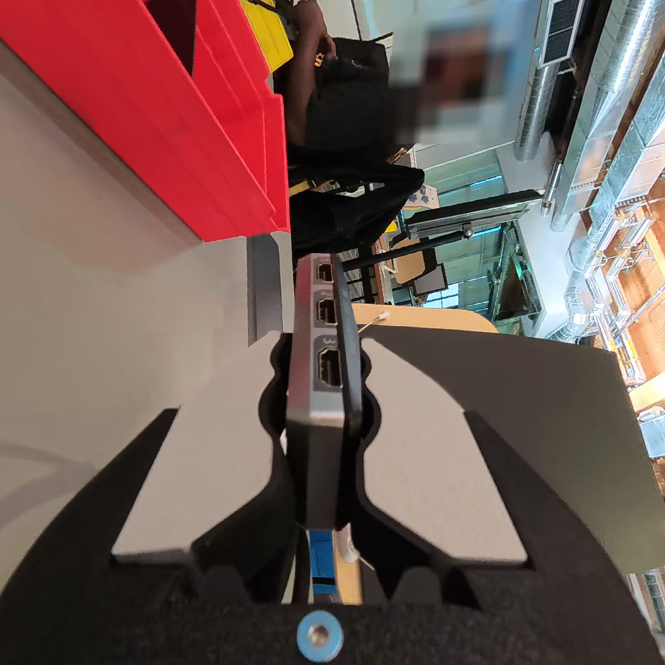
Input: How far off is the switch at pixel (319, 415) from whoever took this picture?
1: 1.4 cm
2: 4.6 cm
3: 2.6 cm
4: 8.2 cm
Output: 4
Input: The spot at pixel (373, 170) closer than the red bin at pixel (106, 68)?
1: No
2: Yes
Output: 1
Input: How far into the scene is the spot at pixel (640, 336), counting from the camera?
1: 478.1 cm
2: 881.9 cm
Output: 1
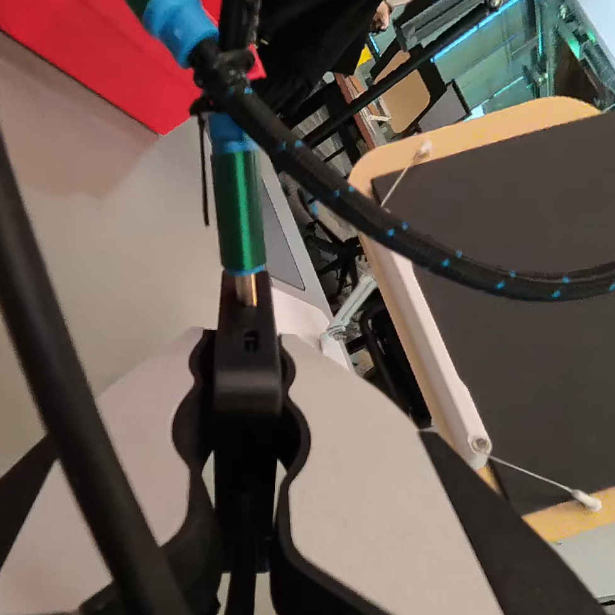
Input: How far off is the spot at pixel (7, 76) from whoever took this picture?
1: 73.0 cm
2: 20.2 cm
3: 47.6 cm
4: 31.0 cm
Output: 4
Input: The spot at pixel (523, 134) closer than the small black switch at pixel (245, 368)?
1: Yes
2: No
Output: 2
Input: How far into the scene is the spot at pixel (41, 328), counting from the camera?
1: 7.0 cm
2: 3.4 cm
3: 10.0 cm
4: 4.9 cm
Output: 4
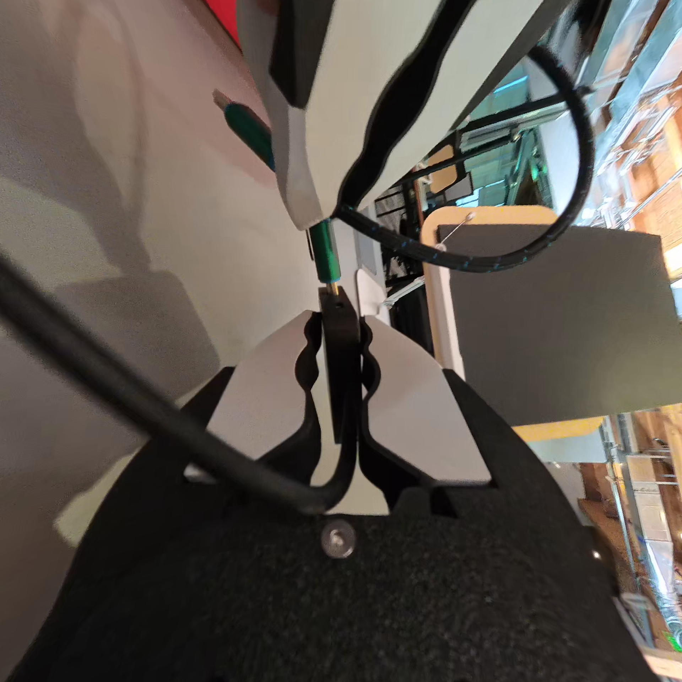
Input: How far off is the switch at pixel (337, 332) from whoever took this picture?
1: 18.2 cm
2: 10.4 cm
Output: 2
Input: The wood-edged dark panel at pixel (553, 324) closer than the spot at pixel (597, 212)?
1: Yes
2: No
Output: 1
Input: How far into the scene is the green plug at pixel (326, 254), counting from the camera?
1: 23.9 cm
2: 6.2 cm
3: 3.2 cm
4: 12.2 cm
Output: 4
